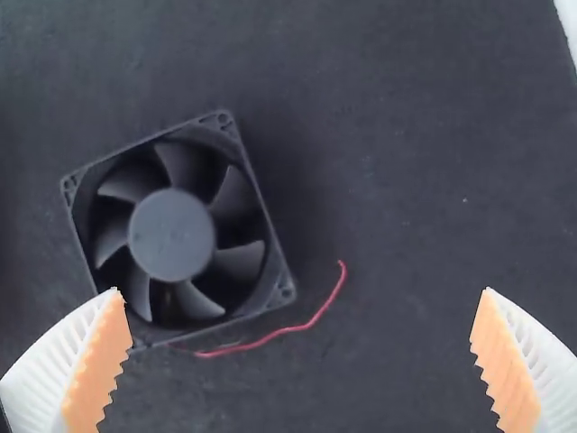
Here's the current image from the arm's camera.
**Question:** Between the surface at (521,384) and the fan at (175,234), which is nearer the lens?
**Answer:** the surface at (521,384)

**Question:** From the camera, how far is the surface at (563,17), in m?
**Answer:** 0.240 metres

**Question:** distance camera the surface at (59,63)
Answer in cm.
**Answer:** 24.5 centimetres

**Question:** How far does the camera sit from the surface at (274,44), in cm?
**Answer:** 24.5 centimetres

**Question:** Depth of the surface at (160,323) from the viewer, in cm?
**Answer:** 22.7 centimetres

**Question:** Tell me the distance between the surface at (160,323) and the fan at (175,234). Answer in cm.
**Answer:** 4.4 centimetres

